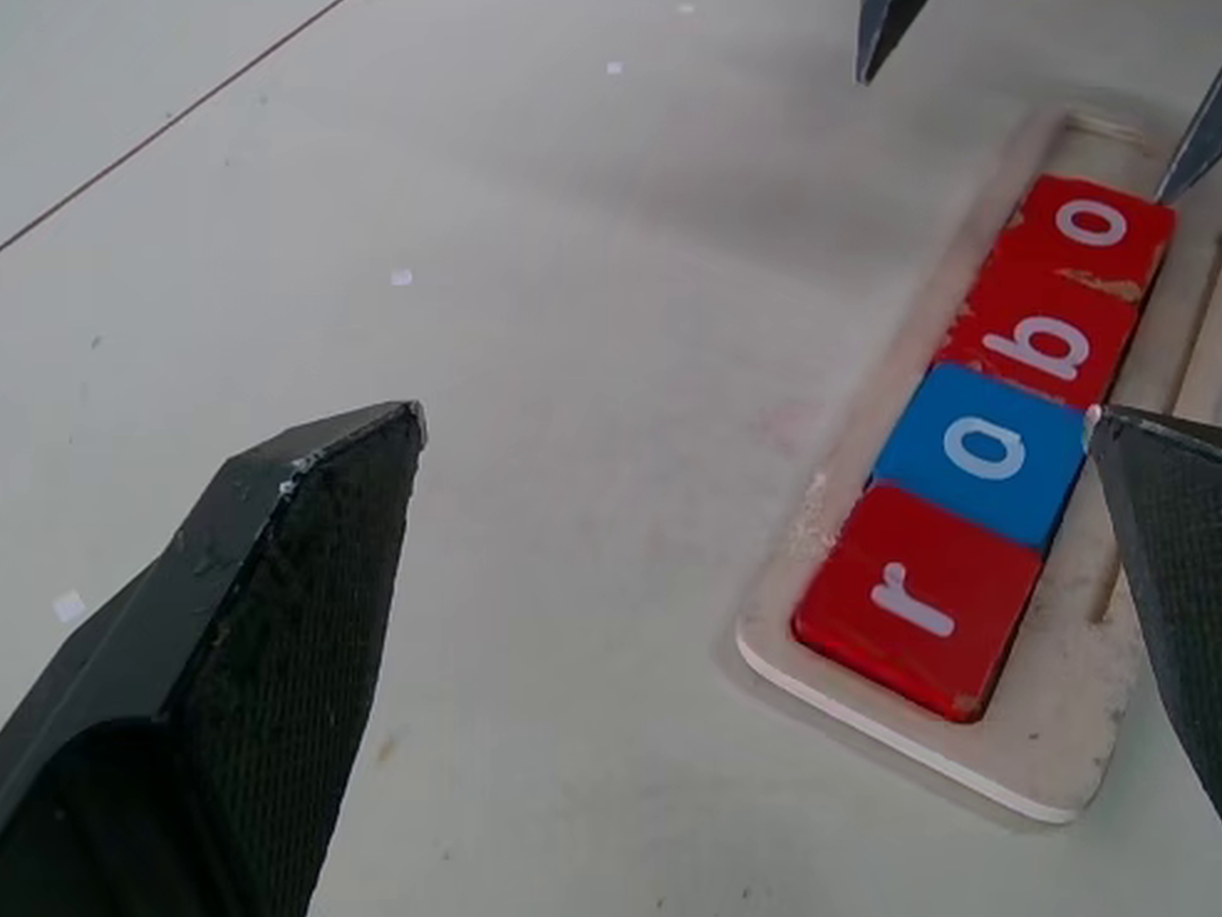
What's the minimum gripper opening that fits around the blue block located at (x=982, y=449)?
approximately 0.032 metres
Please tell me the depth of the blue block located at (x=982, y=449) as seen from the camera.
approximately 0.179 metres
